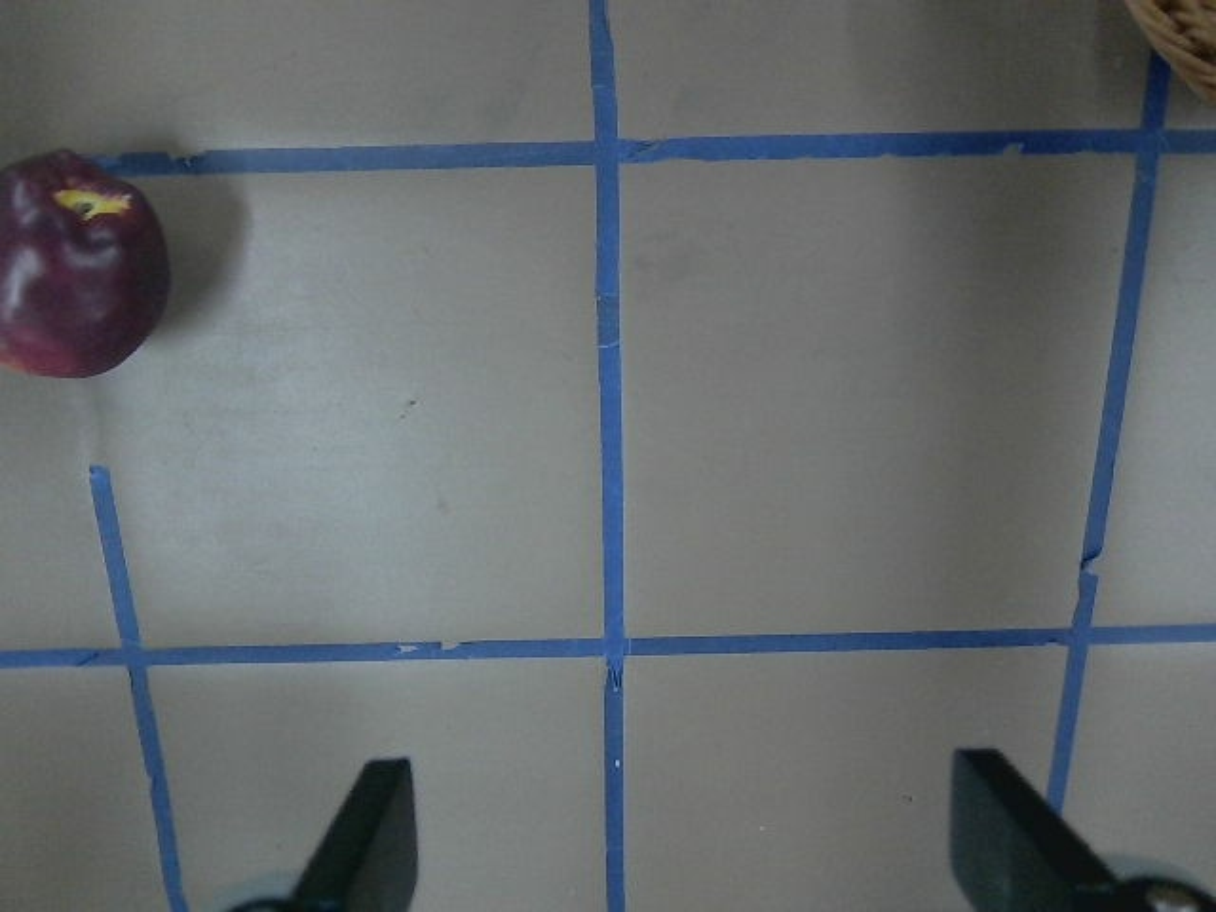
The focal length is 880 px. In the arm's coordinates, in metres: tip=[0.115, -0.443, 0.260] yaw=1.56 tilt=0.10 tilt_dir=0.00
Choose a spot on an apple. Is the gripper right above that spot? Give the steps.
Apple: at (82, 238)
Going straight down, the gripper lands at: (637, 459)
Offset right in the image ≈ -0.214 m
Offset up in the image ≈ 0.107 m
Image right, in the arm's axes = (cos(yaw), sin(yaw)) = (cos(1.56), sin(1.56)) = (0.011, 1.000)
Image up, in the arm's axes = (-sin(yaw), cos(yaw)) = (-1.000, 0.011)
Move = offset right * image right + offset up * image up = -0.214 * (0.011, 1.000) + 0.107 * (-1.000, 0.011) = (-0.109, -0.213) m
New position = tip + move = (0.115, -0.443) + (-0.109, -0.213) = (0.006, -0.656) m
Length of the move = sqrt((-0.109)^2 + (-0.213)^2) = 0.239 m
Lined up (within 0.02 m)? 0.239 >= 0.02, so no
